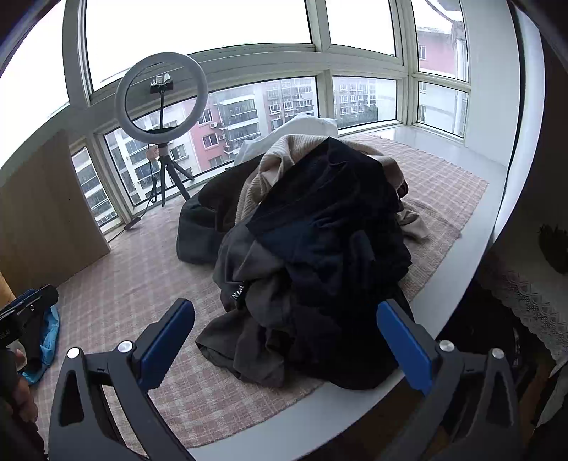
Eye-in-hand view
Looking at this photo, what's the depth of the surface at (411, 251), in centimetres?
39.4 centimetres from the camera.
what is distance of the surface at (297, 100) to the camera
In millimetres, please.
Looks like 806 millimetres.
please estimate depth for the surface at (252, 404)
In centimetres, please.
It's roughly 21.7 centimetres from the lens.
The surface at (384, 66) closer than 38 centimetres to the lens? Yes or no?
No
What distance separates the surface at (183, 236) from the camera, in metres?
Around 0.452 metres.
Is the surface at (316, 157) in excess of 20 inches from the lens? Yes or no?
No
